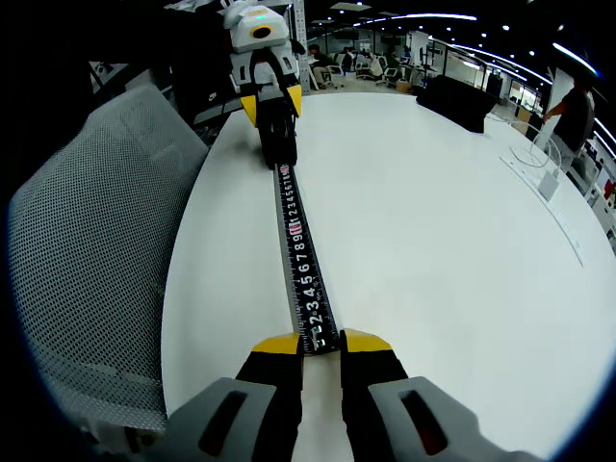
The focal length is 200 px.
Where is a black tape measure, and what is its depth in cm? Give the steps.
Pixel: (302, 273)
Edges: (282, 264), (316, 255)
Apparent span = √((316 - 282)² + (264 - 255)²) = 35 px
Physical span ≈ 2.7 cm
Distance from the camera = focal length · physical span / apparent span = 200 · 2.7 / 35 = 15.4 cm
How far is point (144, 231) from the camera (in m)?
0.180
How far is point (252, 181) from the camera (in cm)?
24.2
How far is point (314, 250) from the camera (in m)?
0.160
